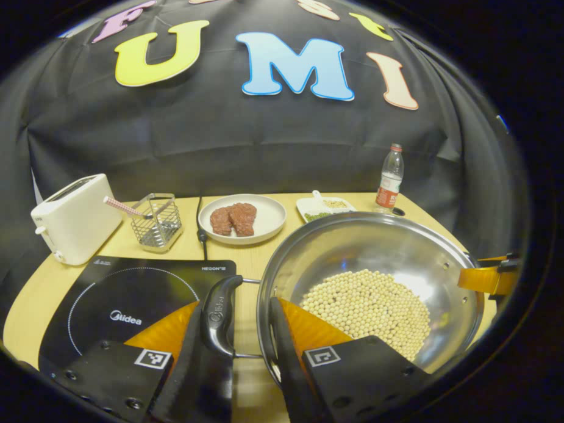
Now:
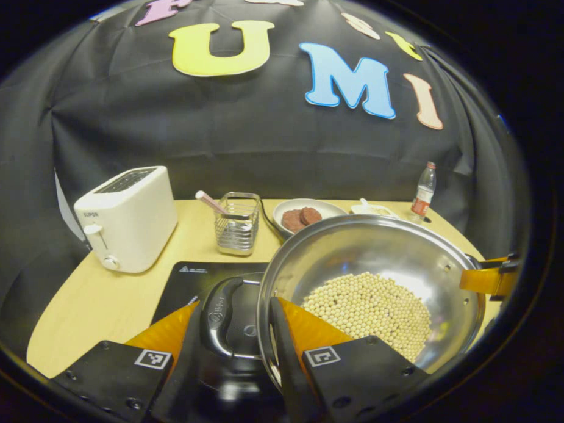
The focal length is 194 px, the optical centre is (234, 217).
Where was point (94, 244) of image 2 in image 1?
[47, 242]
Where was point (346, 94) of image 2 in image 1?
[289, 80]
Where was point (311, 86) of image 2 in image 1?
[249, 77]
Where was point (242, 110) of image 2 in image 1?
[176, 112]
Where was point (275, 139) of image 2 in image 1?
[211, 136]
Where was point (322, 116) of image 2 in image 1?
[263, 106]
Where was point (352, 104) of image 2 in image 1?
[297, 89]
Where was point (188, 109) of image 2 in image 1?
[130, 117]
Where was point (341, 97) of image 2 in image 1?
[283, 84]
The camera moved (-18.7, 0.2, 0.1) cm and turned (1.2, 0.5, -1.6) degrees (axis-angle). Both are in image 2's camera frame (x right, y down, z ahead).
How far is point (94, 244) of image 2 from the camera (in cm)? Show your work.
Same point in image 1: (47, 242)
Lens distortion: too large to triangulate
Estimated depth ≈ 29.4 cm
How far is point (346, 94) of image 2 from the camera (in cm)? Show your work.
Same point in image 1: (289, 80)
Lens distortion: too large to triangulate
Estimated depth ≈ 42.4 cm
